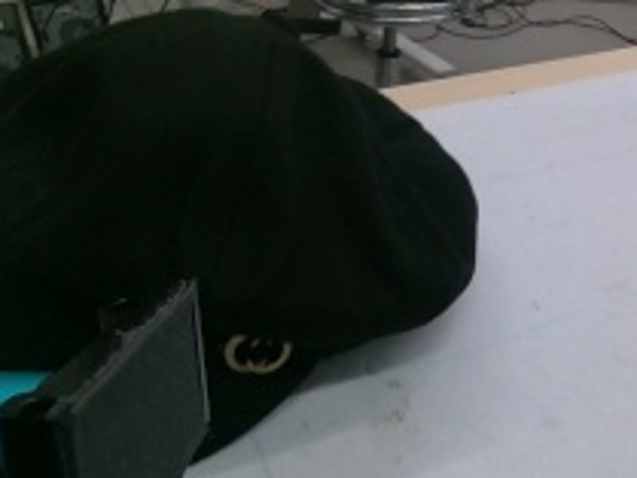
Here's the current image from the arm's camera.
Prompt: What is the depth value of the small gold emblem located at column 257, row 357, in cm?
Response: It's 24.6 cm away.

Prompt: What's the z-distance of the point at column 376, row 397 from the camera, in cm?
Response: 26.6 cm from the camera.

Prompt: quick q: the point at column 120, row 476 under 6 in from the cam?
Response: yes

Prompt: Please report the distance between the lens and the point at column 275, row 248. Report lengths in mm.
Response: Roughly 232 mm from the viewpoint.

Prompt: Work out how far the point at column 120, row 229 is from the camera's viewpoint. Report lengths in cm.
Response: It's 22.8 cm away.

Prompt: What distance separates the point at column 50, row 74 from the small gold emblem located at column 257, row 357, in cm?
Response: Just about 12.8 cm.

